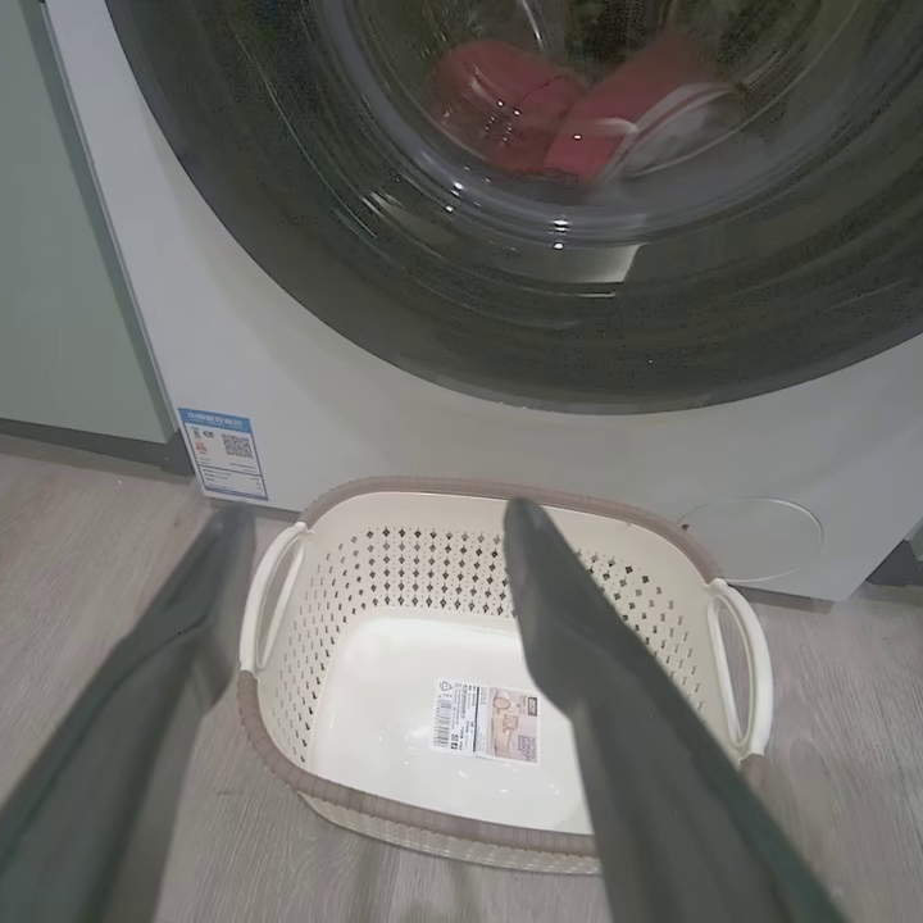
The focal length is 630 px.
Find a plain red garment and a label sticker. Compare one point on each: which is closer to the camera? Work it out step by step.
Plain red garment: at (505, 98), depth ≈ 42.9 cm
Label sticker: at (221, 440), depth ≈ 58.9 cm
Depths: 42.9 < 58.9
Closer: plain red garment
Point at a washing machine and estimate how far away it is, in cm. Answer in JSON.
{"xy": [722, 331], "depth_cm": 36.0}
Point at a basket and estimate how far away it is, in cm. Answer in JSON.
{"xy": [385, 687], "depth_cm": 54.1}
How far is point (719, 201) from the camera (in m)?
0.359
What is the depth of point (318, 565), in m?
0.495
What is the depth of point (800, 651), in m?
0.569
